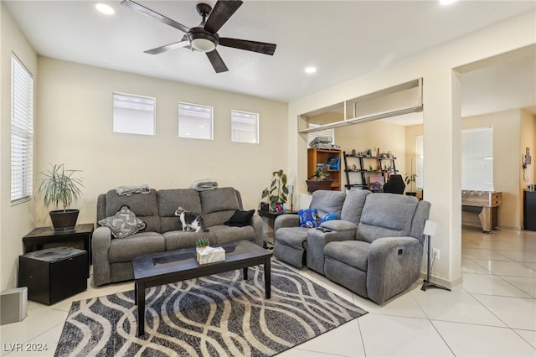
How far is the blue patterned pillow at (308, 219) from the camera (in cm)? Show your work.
Endpoints: (308, 208), (308, 228)
Physical size ≈ 30.5 cm
Size in the image = 228 - 208 = 20 px
Focal length ≈ 260 px
Depth = focal length × physical size / size in the image = 260 × 30.5 / 20 = 396.5 cm
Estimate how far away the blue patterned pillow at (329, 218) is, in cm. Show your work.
Endpoints: (320, 220), (337, 215)
Physical size ≈ 25.7 cm
Size in the image = √((337 - 320)² + (220 - 215)²) = 18 px
Depth = focal length × physical size / size in the image = 260 × 25.7 / 18 = 371.2 cm
